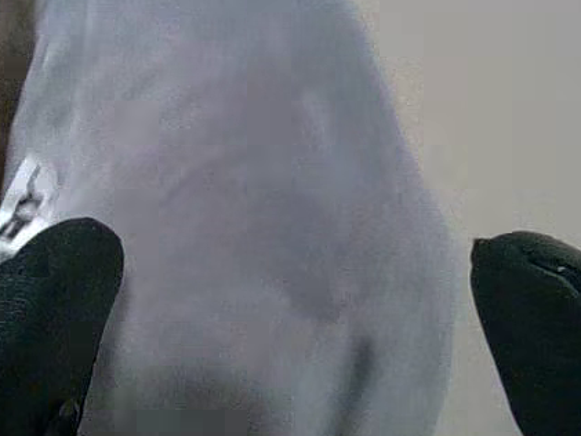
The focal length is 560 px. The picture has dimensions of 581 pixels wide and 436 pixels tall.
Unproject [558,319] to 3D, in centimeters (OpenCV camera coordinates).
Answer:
(3.7, 1.4, 8.1)

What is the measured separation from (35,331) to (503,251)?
0.245ft

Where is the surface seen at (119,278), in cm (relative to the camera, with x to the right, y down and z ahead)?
(-3.3, 1.1, 10.6)

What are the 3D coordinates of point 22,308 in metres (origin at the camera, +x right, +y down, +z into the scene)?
(-0.034, 0.011, 0.069)

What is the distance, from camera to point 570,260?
86 mm

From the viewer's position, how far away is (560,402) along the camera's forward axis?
3.35 inches

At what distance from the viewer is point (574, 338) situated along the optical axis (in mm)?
78

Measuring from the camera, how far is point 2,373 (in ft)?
0.201

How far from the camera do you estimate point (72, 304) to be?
78 mm

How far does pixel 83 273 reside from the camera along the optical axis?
84 millimetres

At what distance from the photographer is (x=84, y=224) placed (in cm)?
9.7

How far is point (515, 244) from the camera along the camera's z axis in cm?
9.7

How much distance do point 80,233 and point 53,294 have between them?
0.020 meters

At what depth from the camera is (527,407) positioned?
94 mm
